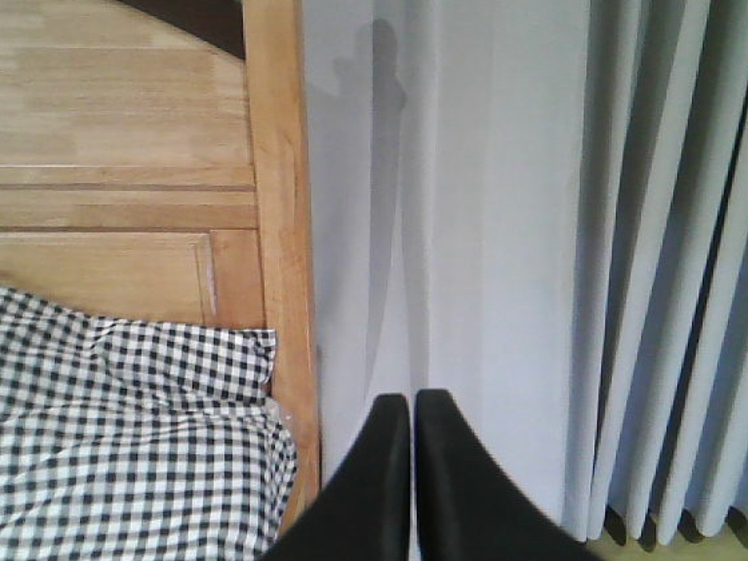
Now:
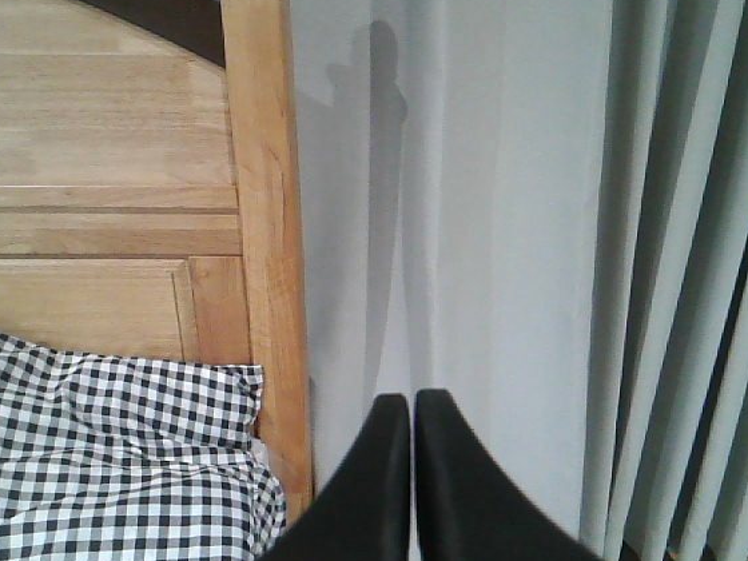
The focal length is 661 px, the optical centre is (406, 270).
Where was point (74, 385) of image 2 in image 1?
[107, 345]
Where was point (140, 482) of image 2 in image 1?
[169, 427]
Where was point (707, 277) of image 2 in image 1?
[681, 256]
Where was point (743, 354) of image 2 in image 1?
[714, 327]
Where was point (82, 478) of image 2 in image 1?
[117, 422]
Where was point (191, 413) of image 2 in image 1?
[212, 371]
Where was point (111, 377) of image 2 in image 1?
[140, 338]
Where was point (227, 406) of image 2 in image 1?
[244, 366]
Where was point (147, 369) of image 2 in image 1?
[172, 332]
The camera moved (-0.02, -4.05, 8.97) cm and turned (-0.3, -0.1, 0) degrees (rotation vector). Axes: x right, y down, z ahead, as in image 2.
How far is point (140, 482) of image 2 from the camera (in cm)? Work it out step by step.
Match in image 1: (169, 427)
Lens distortion: small
Corrected for the turn = (169, 427) rotated by (0.3, 0.1, 0) degrees = (171, 423)
Disparity in y = 423 − 482 = -59 px
Pixels from centre = 423 − 270 = 153 px
Depth = (focal length × move down − pixels from centre × move ahead) / disparity = (661 × (-4.05) − 153 × 8.97) / (-59) = (-2677.05 − 1372.41) / (-59) = -4049.46 / (-59) = 68.6 cm
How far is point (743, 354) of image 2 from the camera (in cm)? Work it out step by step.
Match in image 1: (714, 327)
Lens distortion: small
Corrected for the turn = (714, 327) rotated by (0.3, 0.1, 0) degrees = (715, 324)
Disparity in y = 324 − 354 = -30 px
Pixels from centre = 324 − 270 = 54 px
Depth = (focal length × move down − pixels from centre × move ahead) / disparity = (661 × (-4.05) − 54 × 8.97) / (-30) = (-2677.05 − 484.38) / (-30) = -3161.43 / (-30) = 105.4 cm
